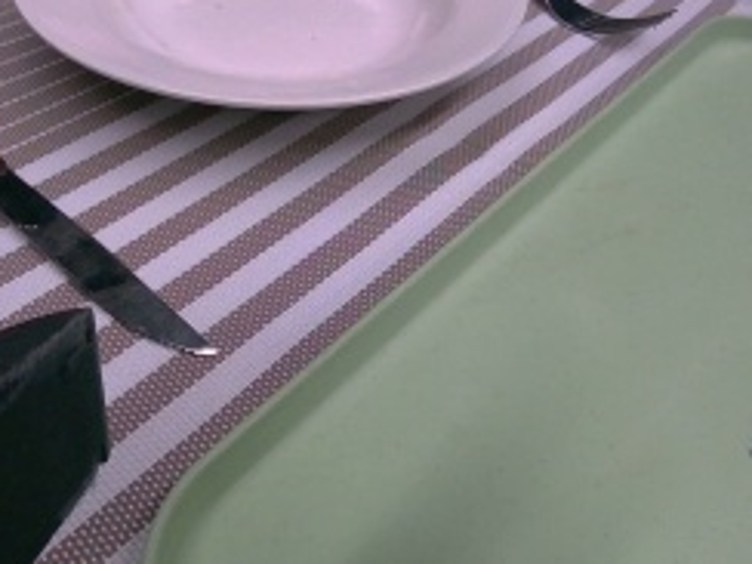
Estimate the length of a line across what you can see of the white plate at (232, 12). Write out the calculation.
Actual size ≈ 18.9 cm
Edges: (20, 12), (522, 12)
Size in the image = 522 - 20 = 502 px
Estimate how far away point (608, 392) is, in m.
0.194
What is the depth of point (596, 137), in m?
0.262
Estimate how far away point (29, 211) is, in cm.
21.9
